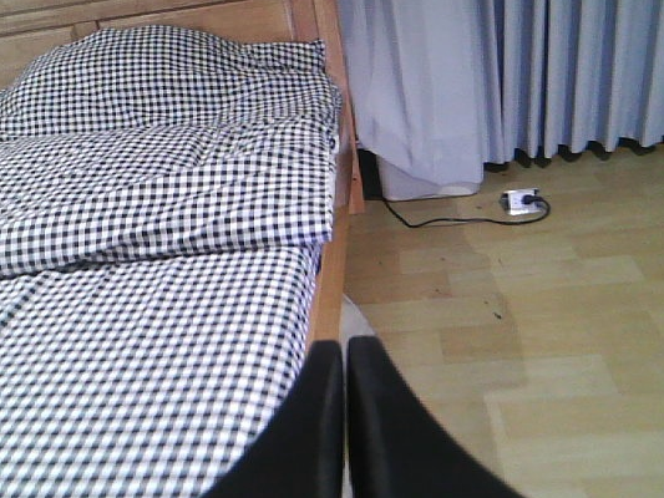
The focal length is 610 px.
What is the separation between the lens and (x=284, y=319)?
0.894 meters

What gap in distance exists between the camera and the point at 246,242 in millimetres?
1047

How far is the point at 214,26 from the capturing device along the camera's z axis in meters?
1.812

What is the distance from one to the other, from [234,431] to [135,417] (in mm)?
132

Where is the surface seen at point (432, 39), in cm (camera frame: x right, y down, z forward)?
(30.8, -64.0, 187.3)

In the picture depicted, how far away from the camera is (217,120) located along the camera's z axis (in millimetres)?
1547

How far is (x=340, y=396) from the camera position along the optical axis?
97 mm

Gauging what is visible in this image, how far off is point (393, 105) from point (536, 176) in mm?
594

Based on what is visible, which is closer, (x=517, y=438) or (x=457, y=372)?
(x=517, y=438)

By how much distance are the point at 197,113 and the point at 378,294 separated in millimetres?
681

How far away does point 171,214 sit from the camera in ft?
3.483

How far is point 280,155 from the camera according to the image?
45.84 inches

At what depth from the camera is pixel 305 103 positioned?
1.560 m

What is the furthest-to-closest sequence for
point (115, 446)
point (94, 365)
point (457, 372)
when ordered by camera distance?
1. point (457, 372)
2. point (94, 365)
3. point (115, 446)

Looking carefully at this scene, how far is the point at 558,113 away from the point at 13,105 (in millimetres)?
1674

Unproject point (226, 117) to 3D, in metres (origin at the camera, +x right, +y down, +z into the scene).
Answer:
(-0.263, -0.328, 1.539)

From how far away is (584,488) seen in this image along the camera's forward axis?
1.137 metres

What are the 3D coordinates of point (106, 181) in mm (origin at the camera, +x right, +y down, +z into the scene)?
(-422, -128, 1170)

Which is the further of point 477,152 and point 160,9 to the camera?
point 477,152

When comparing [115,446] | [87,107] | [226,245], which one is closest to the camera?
[115,446]

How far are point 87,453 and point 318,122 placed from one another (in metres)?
0.831

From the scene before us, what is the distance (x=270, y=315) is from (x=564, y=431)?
2.306 feet

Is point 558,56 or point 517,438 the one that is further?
point 558,56
